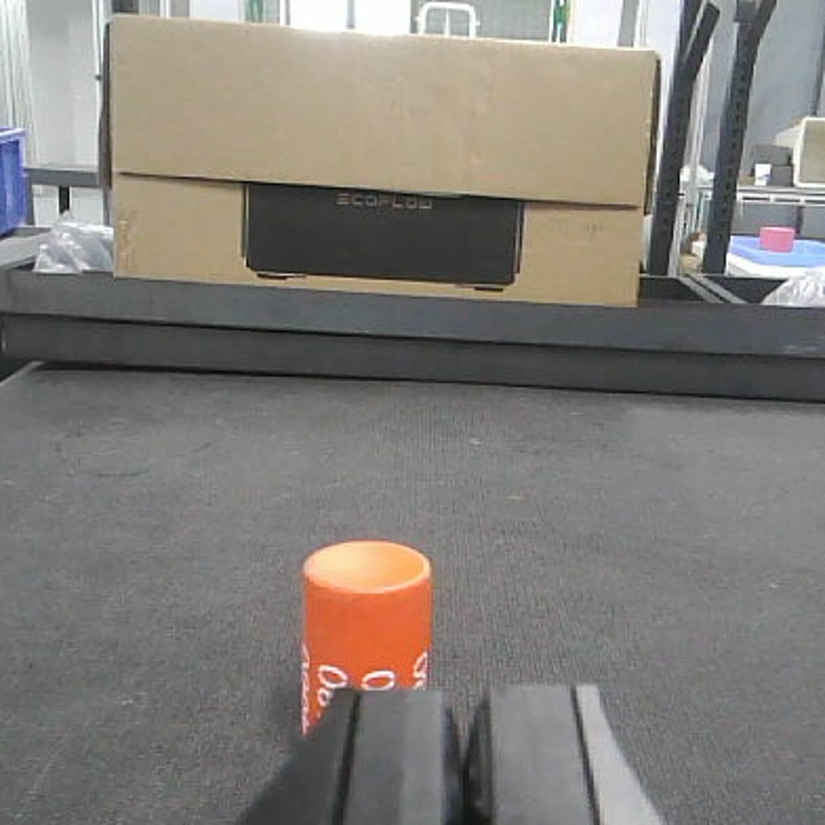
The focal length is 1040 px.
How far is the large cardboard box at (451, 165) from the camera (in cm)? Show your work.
True size ~ 45.3 cm
Edges: (104, 145), (653, 178)
Size in pixels = sqrt((653 - 104)**2 + (178 - 145)**2) = 550 px
Depth = focal length * true size / size in pixels = 1040 * 45.3 / 550 = 85.7 cm
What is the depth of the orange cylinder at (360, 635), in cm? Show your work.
True size ~ 4.7 cm
Edges: (302, 635), (432, 635)
Size in pixels = 432 - 302 = 130 px
Depth = focal length * true size / size in pixels = 1040 * 4.7 / 130 = 37.6 cm
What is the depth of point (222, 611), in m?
0.488
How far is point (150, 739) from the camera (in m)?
0.387
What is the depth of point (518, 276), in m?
0.889
